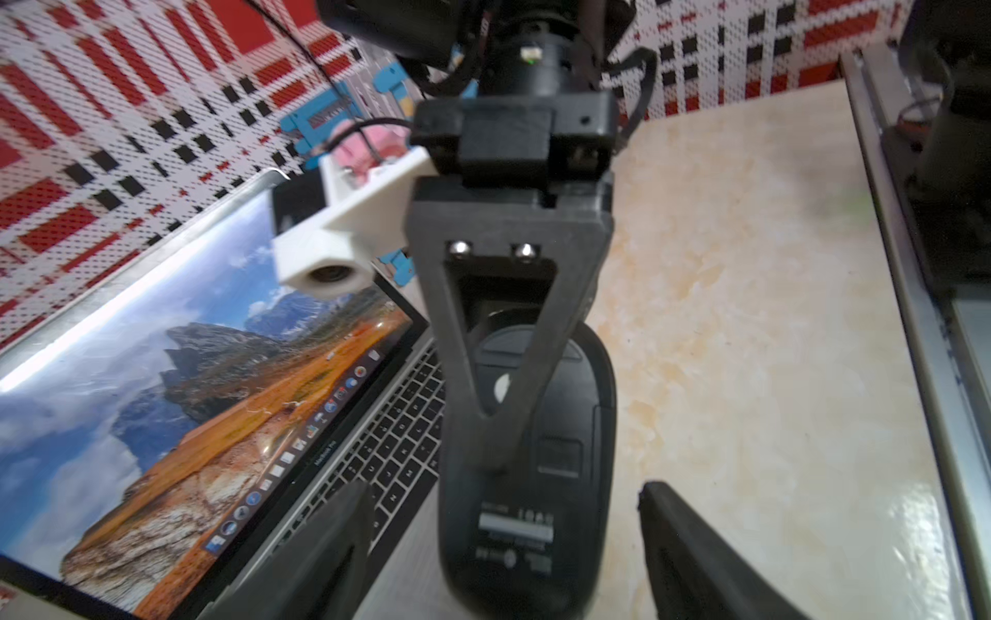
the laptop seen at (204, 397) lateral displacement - left by 0.23 meters
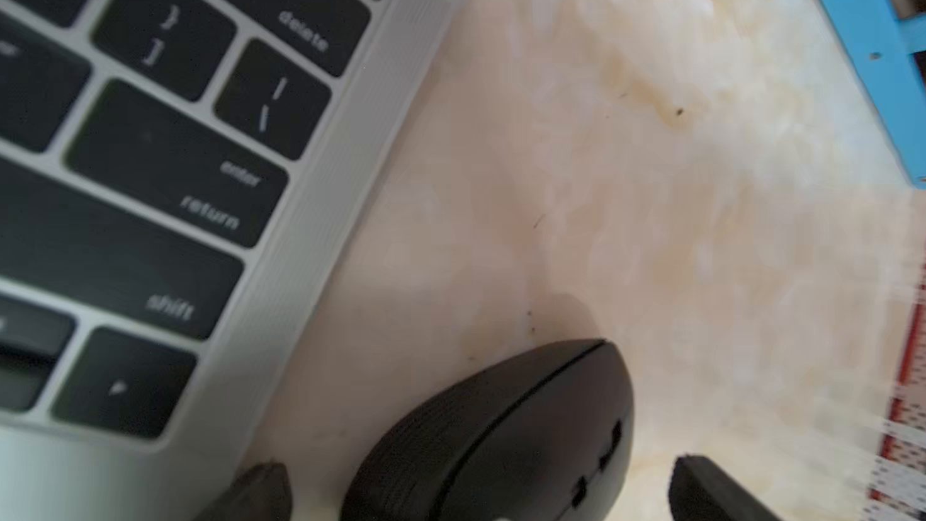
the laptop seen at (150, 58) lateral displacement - left by 0.06 meters
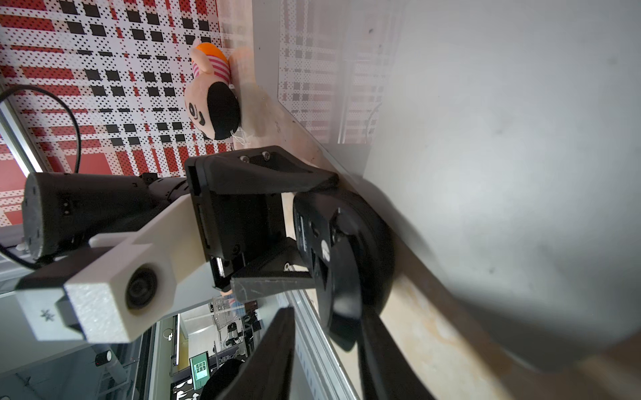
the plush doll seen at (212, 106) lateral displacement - left by 0.21 meters
